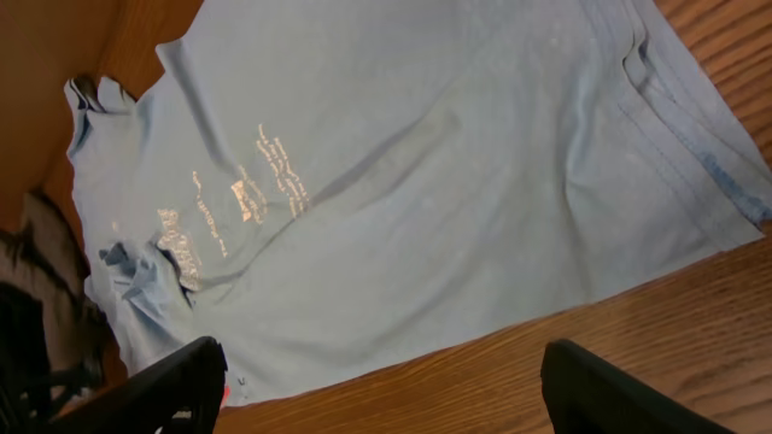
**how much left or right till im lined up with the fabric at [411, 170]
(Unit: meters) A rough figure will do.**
0.02 m to the right

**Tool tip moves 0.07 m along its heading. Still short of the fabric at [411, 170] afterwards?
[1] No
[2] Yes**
2

